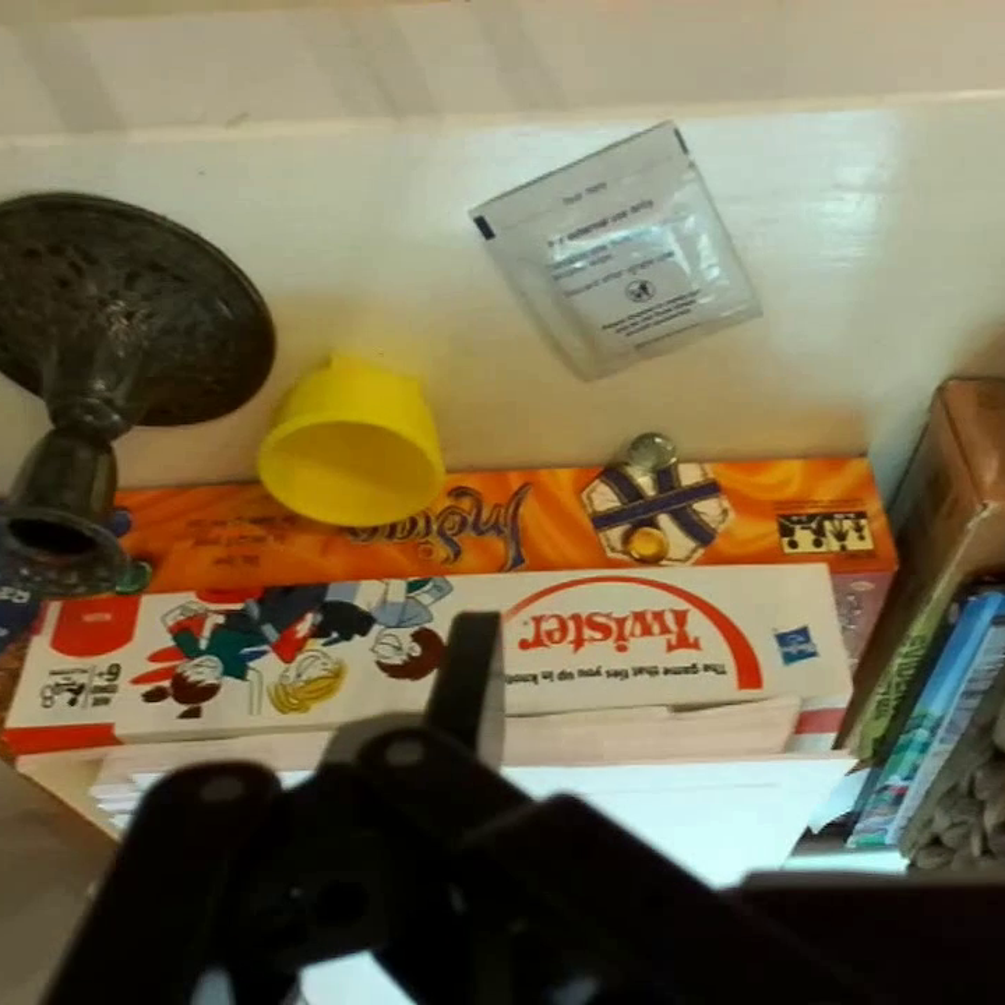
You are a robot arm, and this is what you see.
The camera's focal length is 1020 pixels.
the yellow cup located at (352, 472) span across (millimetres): 56
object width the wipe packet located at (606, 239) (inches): 2.5
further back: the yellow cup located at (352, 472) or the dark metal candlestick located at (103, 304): yellow cup
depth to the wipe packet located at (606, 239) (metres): 0.296
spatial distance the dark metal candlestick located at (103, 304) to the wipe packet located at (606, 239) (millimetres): 145
